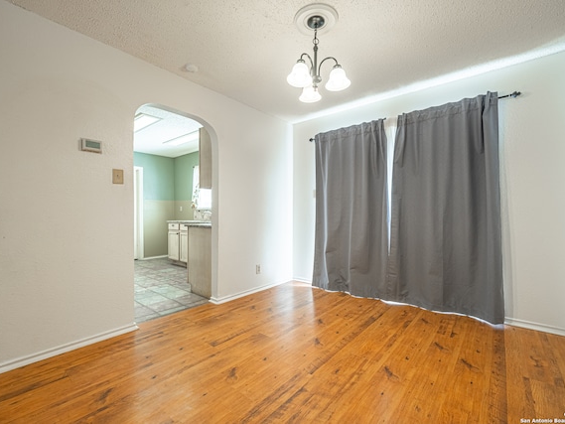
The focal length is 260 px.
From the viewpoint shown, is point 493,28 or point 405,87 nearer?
point 493,28

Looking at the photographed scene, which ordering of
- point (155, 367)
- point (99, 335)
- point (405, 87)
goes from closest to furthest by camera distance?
1. point (155, 367)
2. point (99, 335)
3. point (405, 87)

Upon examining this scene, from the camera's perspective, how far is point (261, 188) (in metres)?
3.61

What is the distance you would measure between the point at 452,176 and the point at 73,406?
11.2 ft

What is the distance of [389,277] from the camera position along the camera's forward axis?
2.99 m

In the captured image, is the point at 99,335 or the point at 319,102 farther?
the point at 319,102

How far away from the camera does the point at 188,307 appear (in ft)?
9.65

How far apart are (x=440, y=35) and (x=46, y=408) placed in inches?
140

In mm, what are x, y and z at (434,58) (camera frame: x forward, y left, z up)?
(2341, -1385, 1399)

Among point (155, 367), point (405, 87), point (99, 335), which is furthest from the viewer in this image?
point (405, 87)

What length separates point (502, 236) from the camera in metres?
2.41

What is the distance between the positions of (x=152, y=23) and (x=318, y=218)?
273 cm

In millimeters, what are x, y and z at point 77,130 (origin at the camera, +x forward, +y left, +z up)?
(2059, 1584, 632)

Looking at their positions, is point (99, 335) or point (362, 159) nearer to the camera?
point (99, 335)

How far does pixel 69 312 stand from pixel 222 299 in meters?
1.44

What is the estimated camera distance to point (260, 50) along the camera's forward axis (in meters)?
2.24

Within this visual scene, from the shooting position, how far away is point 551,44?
2.11 m

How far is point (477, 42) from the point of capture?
2.11m

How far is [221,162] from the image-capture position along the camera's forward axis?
10.2 ft

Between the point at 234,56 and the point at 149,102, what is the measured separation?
35.8 inches

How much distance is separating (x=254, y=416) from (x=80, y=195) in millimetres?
1995

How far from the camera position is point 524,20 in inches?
72.8

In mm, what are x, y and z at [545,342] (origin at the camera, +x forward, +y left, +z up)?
(2047, -2116, -1045)
